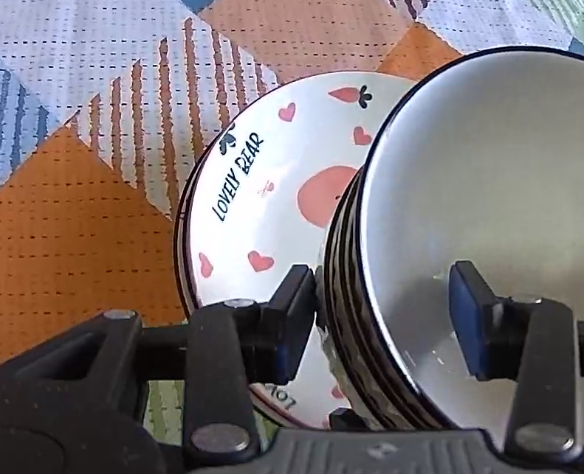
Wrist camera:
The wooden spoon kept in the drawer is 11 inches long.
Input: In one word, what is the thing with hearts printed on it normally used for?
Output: Eating
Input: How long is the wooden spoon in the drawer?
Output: The wooden spoon is 11 inches long.
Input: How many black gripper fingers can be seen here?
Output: There are two black gripper fingers.
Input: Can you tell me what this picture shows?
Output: A black gripper is at the rim of a stack of white dishes with dark edges, which overlaps a plate printed with hearts and the words "LOVELY BEAR" on a colorful patchwork-patterned cloth.
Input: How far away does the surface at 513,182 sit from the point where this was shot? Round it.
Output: Approximately 15 cm
